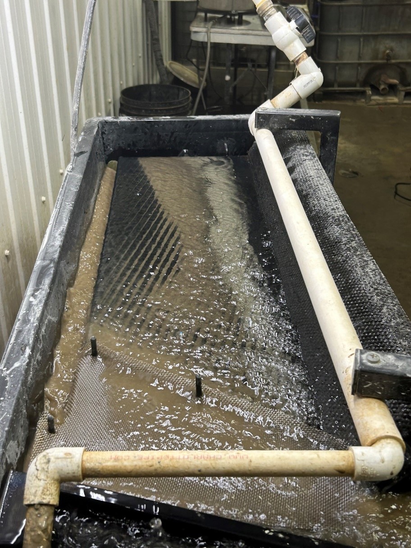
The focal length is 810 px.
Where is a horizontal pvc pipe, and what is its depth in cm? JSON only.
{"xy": [324, 296], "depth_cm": 112.3}
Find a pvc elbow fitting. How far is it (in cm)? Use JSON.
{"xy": [52, 474], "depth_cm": 93.2}
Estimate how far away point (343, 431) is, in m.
1.137
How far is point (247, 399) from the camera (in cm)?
120.8
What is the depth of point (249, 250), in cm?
153.1
